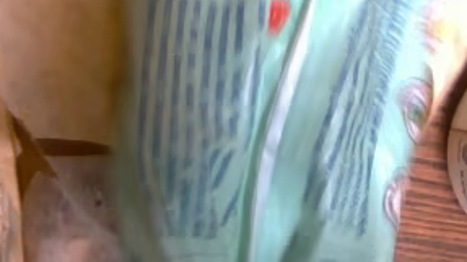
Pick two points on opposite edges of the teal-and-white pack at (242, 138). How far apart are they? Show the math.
True size ≈ 5.6 cm
Endpoints: (121, 133), (412, 146)
Apparent size = √((412 − 121)² + (146 − 133)²) = 291 px
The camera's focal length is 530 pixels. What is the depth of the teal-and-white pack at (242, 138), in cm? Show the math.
Depth = focal length × true size ÷ apparent size = 530 × 5.6 ÷ 291 = 10.2 cm
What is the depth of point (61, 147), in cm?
11.0
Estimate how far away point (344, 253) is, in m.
0.10
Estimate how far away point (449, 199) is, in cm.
16.1
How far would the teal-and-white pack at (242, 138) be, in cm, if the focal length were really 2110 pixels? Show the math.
Depth = focal length × true size ÷ apparent size = 2110 × 5.6 ÷ 291 = 40.6 cm
